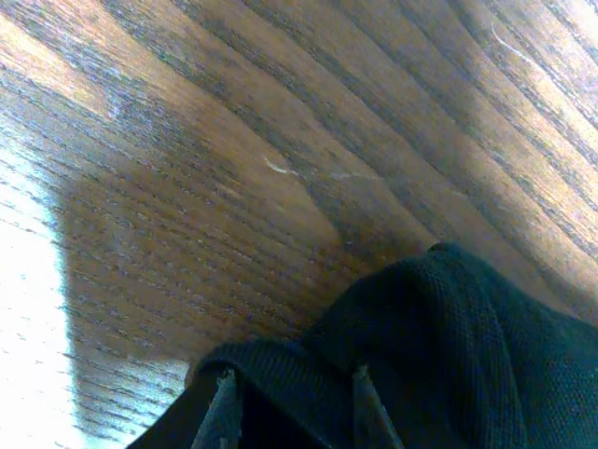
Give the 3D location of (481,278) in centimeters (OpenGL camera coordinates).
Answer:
(4.9, -1.5, -11.0)

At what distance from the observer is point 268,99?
0.09 meters

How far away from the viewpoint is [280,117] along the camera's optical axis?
0.308 ft

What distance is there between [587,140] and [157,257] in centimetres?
12.9

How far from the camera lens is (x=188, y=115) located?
88mm

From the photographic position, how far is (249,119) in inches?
3.61

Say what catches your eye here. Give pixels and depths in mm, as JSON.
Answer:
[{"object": "ribbed black hem", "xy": [298, 363], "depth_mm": 97}]

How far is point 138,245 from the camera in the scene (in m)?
0.09

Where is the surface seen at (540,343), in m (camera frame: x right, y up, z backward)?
(0.068, -0.033, -0.115)

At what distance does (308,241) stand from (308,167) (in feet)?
0.06

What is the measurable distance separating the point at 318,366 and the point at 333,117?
6.0 centimetres

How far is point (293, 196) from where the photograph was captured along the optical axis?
0.10 metres

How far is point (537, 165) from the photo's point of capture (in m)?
0.12

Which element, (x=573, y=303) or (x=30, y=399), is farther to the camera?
(x=573, y=303)

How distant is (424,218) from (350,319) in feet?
0.11

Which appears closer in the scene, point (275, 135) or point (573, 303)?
point (275, 135)

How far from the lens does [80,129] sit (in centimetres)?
8.1
